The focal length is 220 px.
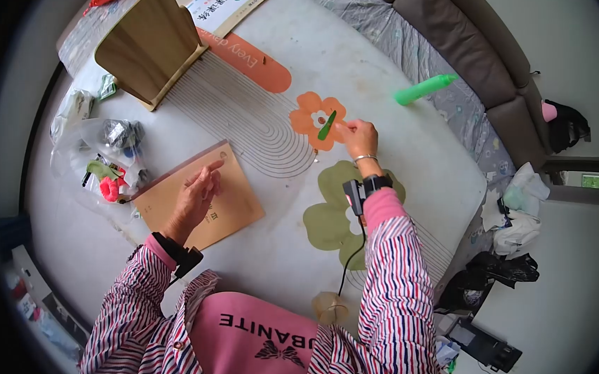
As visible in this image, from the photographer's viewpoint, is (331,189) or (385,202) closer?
(385,202)

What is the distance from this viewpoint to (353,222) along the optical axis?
0.495 m

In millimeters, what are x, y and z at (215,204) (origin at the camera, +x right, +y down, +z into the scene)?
(-181, 38, 439)

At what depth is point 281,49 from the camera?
438 millimetres

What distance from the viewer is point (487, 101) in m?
0.928

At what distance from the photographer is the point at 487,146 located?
1003 millimetres

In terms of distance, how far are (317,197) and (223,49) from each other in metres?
0.419

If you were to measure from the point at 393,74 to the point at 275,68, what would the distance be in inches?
12.67

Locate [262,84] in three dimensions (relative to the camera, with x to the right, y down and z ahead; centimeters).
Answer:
(-8.6, -22.8, 44.0)

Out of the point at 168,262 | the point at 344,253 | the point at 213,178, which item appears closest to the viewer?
the point at 168,262

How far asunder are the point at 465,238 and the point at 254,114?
133.5 cm

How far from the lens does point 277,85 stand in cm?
44.3

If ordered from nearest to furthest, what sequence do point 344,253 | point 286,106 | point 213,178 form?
point 213,178 < point 286,106 < point 344,253

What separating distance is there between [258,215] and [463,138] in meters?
1.163

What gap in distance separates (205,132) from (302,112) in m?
0.220

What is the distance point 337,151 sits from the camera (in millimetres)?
484

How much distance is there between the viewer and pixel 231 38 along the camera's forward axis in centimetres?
41.4

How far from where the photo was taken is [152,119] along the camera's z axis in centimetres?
39.8

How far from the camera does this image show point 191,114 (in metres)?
0.416

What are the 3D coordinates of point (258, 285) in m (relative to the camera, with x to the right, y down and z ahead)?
(-0.102, 0.239, 0.478)

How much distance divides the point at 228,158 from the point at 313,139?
18.9 cm

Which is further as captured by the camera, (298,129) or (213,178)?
(298,129)
